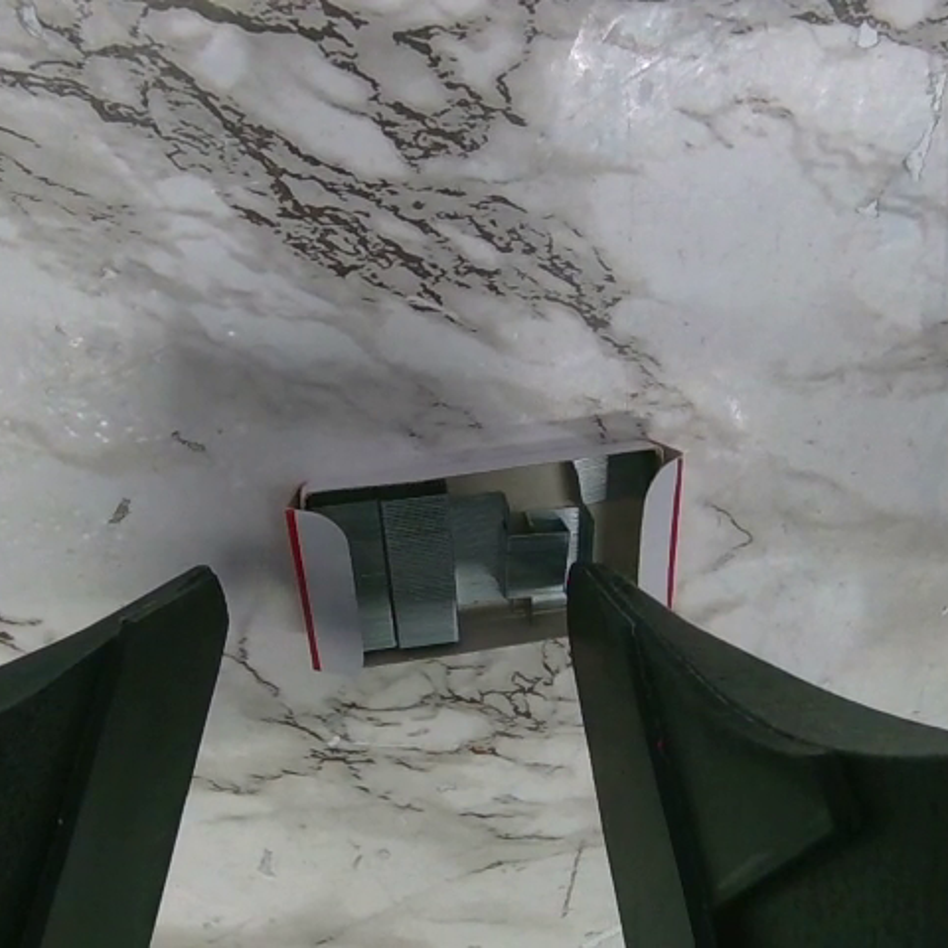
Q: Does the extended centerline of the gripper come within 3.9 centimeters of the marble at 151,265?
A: no
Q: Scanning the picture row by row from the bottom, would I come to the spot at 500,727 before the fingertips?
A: yes
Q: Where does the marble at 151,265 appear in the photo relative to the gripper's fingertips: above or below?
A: above
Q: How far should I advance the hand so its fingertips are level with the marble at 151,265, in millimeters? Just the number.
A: 27
